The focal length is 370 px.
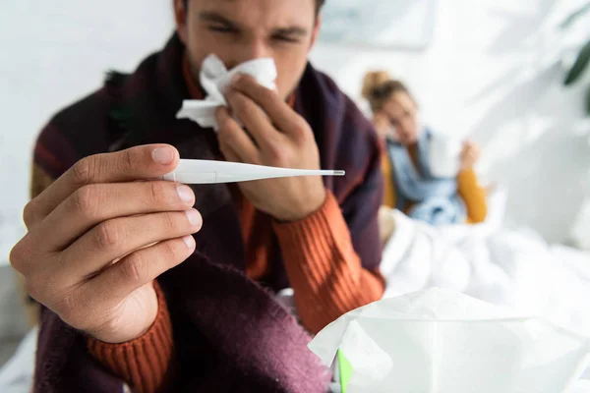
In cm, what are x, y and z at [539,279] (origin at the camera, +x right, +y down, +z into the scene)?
(42, 14, 64)

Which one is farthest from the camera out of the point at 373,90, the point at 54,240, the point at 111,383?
the point at 373,90

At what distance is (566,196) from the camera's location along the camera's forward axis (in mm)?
1364

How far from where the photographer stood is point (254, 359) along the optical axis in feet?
1.32

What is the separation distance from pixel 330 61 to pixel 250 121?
2.99 ft

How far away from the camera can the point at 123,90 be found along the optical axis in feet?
1.88

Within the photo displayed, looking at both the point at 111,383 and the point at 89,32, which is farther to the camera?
the point at 89,32

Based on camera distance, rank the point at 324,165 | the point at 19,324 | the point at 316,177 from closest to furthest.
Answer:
the point at 316,177 → the point at 324,165 → the point at 19,324

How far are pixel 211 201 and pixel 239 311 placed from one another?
13 cm

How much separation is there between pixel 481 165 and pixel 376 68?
0.54m

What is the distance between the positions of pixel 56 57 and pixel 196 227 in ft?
3.10

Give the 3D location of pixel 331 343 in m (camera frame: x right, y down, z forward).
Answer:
(0.03, 0.11, 0.29)

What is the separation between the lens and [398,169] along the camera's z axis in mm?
1231

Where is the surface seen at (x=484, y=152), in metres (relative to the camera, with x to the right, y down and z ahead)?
(0.71, -0.16, 1.41)

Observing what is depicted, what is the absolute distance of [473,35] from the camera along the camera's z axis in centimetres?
129

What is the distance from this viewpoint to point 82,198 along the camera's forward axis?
0.26 m

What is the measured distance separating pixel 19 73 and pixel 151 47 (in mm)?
330

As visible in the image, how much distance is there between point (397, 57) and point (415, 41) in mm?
74

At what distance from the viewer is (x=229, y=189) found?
49 centimetres

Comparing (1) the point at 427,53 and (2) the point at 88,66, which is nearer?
(2) the point at 88,66

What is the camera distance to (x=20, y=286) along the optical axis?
88 cm

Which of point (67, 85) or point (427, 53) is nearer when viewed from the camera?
point (67, 85)

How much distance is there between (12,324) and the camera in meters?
0.94
